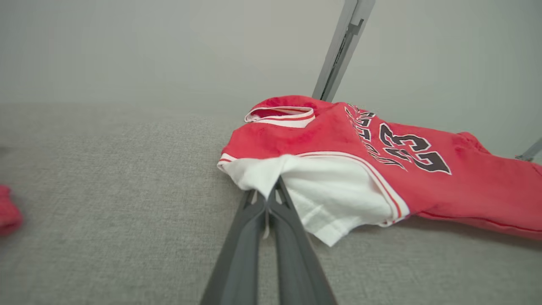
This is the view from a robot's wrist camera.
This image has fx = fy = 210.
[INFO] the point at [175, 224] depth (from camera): 0.140 m
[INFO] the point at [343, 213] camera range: 0.144 m
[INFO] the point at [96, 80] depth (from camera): 0.517 m
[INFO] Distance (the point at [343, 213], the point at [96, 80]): 0.671 m
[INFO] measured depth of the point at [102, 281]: 0.106 m
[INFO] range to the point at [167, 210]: 0.147 m
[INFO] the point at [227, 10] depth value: 0.456 m
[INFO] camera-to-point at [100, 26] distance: 0.444 m
